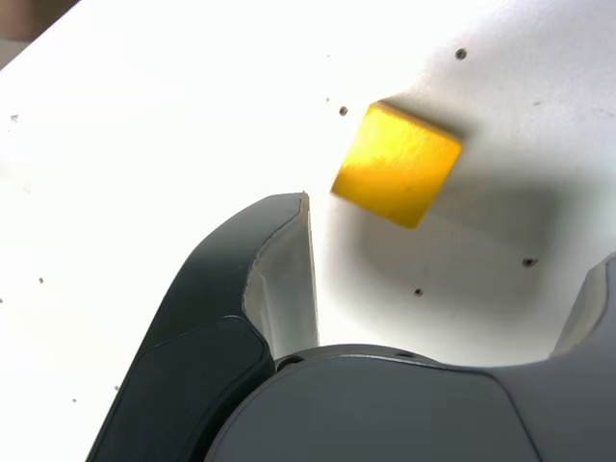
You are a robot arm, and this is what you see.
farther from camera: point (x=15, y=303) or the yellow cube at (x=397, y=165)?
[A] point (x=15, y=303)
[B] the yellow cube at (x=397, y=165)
A
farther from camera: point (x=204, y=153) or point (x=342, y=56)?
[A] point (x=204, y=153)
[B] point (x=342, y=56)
A
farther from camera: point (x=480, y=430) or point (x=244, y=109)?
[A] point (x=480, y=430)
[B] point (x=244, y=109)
B
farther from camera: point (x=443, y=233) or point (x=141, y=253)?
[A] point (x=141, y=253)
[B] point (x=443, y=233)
A
